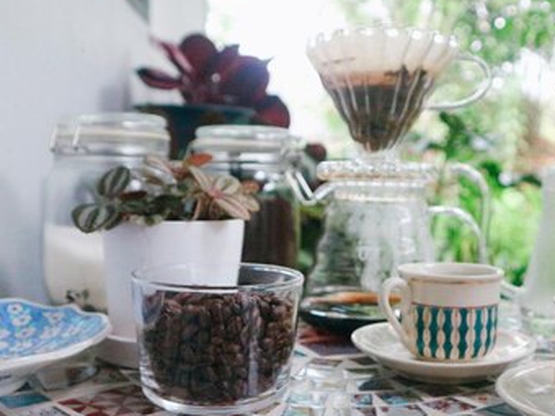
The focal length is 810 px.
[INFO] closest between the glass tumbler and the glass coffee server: the glass tumbler
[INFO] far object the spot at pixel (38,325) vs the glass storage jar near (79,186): the glass storage jar near (79,186)
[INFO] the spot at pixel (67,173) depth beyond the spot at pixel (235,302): 18.6 centimetres
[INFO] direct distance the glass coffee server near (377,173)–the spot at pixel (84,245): 23.8 centimetres
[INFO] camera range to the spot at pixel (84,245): 62.0 centimetres
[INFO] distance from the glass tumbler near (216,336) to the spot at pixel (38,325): 17.1 centimetres
